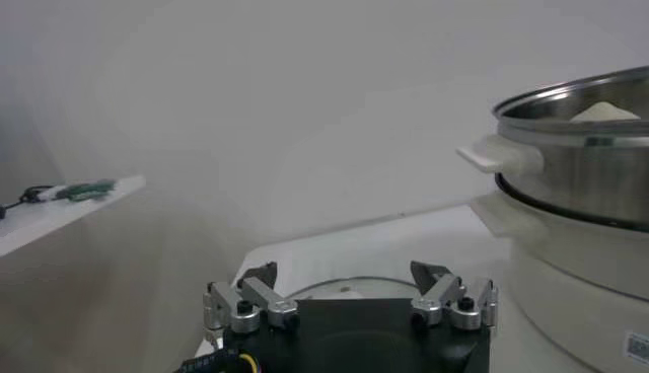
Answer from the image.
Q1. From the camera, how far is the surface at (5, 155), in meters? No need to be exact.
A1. 0.64 m.

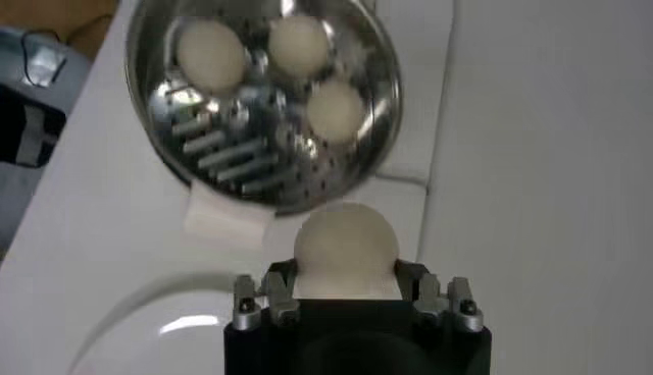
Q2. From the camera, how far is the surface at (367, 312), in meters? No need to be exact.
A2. 0.16 m.

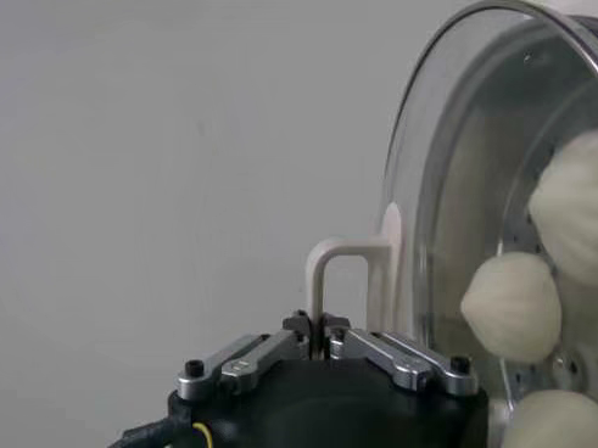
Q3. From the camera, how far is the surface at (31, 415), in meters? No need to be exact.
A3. 0.57 m.

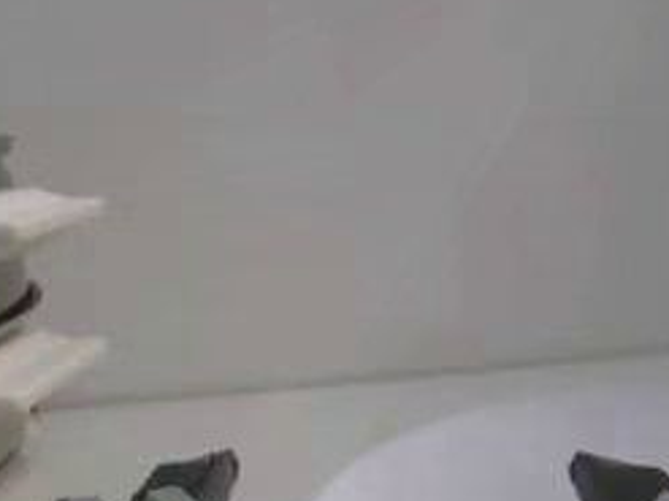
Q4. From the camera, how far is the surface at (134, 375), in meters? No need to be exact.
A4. 0.71 m.

